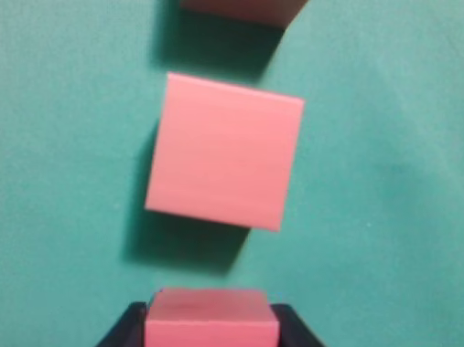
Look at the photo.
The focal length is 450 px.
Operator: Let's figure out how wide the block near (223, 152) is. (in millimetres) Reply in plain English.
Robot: Side to side, the width of the block near (223, 152) is about 30mm.
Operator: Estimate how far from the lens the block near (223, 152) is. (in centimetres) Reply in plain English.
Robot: The block near (223, 152) sits 9.8cm from the camera.
